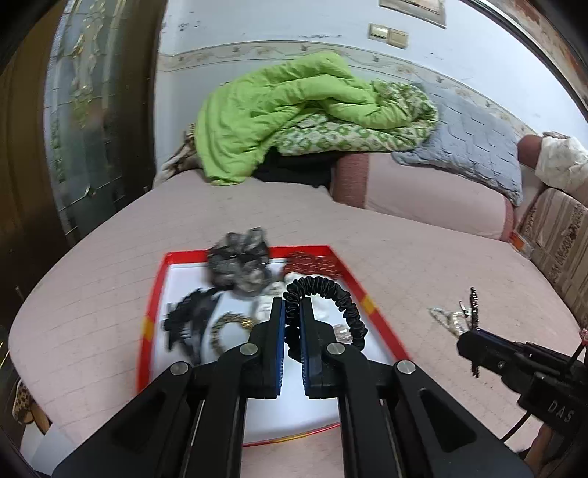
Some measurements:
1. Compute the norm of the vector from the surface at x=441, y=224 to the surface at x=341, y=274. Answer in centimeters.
They're about 55.4 cm apart.
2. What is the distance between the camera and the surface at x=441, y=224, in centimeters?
Somewhere near 65.3 cm.
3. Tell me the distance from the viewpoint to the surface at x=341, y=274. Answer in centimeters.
It's roughly 33.5 cm from the lens.
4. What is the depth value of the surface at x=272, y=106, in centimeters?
Roughly 61.3 cm from the viewpoint.
